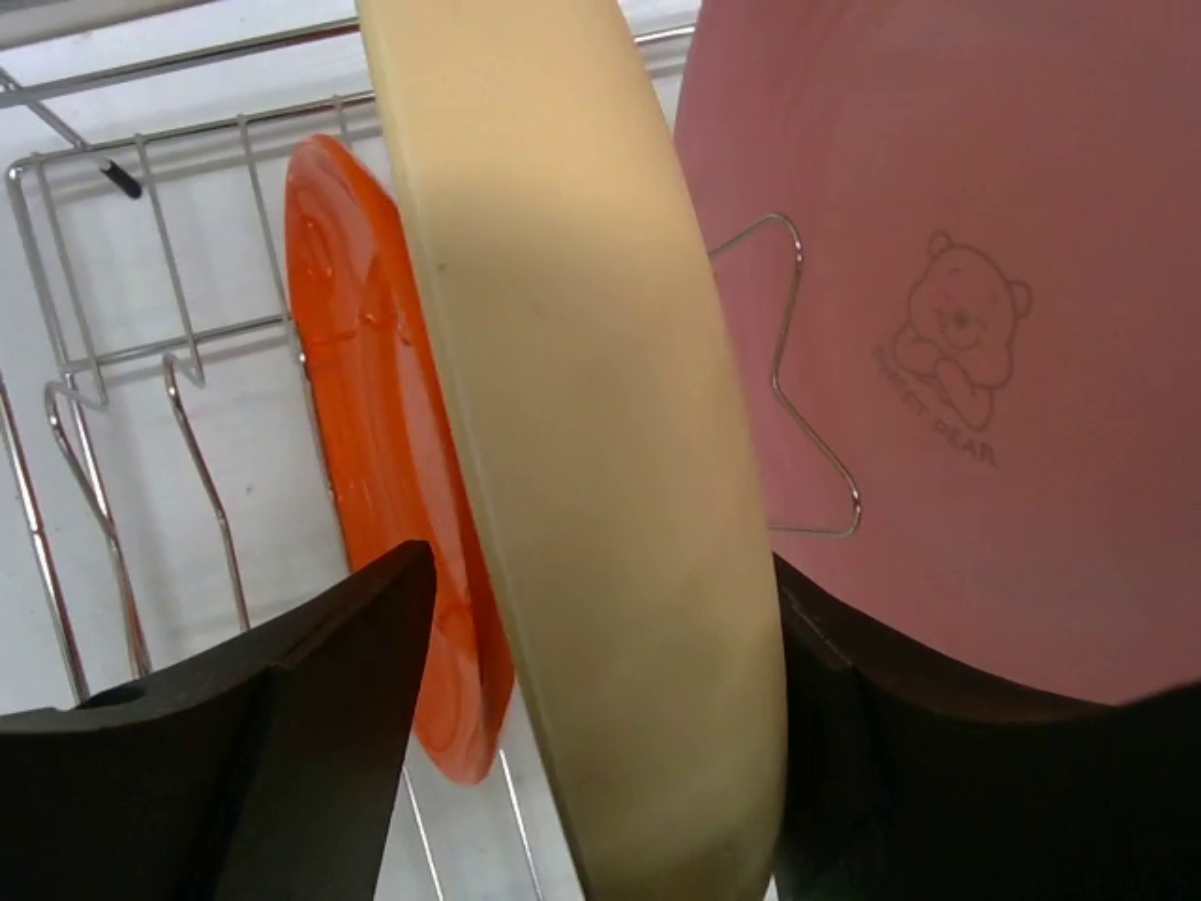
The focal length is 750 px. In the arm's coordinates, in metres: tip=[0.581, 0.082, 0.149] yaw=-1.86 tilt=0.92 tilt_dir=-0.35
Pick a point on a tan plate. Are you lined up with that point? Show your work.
Tan plate: at (565, 376)
Going straight down, the gripper lands at: (578, 551)
Offset right in the picture ≈ -0.004 m
Offset up in the picture ≈ 0.024 m
Picture right, in the arm's axes = (cos(yaw), sin(yaw)) = (cos(-1.86), sin(-1.86)) = (-0.285, -0.958)
Picture up, in the arm's axes = (-sin(yaw), cos(yaw)) = (0.958, -0.285)
Move = offset right × picture right + offset up × picture up = -0.004 × (-0.285, -0.958) + 0.024 × (0.958, -0.285) = (0.024, -0.003) m
New position = tip + move = (0.581, 0.082) + (0.024, -0.003) = (0.605, 0.079) m
Distance to move = √(0.024² + (-0.003)²) = 0.024 m
Lined up (within 0.02 m)? 0.024 ≥ 0.02, so no
